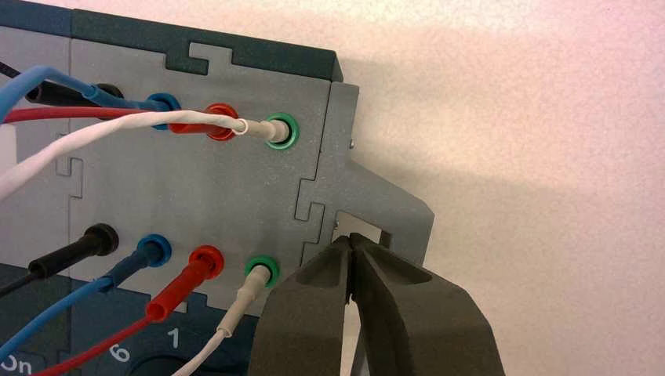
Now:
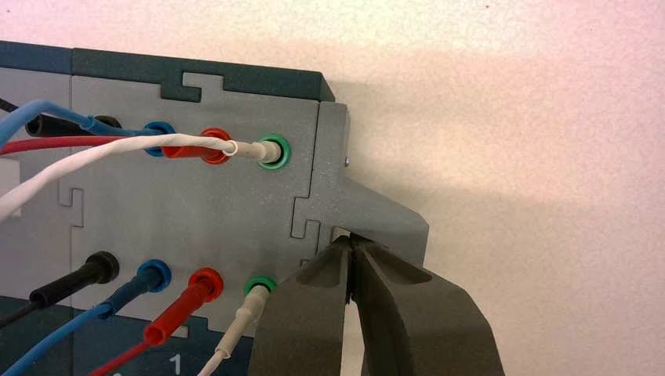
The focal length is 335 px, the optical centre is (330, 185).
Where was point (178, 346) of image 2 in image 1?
[176, 320]
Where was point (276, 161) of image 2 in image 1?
[283, 141]
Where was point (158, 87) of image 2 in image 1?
[163, 56]
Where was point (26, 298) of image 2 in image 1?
[24, 266]
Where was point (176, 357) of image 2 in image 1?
[175, 331]
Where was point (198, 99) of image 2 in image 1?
[204, 72]
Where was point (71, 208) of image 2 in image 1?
[70, 178]
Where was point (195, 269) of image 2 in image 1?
[196, 246]
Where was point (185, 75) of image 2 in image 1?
[192, 46]
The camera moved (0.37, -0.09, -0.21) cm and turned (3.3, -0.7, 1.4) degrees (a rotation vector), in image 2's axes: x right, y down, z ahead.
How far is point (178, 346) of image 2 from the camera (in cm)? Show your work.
Same point in image 1: (176, 320)
Lens distortion: small
Corrected for the turn = (176, 320) rotated by (-3.3, 0.7, -1.4) degrees = (181, 346)
Disparity in x = 181 - 178 = 3 px, too small to triangulate
Estimated depth ≈ 13.9 cm
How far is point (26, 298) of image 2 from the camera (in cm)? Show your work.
Same point in image 1: (24, 266)
Lens distortion: small
Corrected for the turn = (24, 266) rotated by (-3.3, 0.7, -1.4) degrees = (29, 293)
Disparity in y = 293 - 298 = -5 px, too small to triangulate
Estimated depth ≈ 14.1 cm
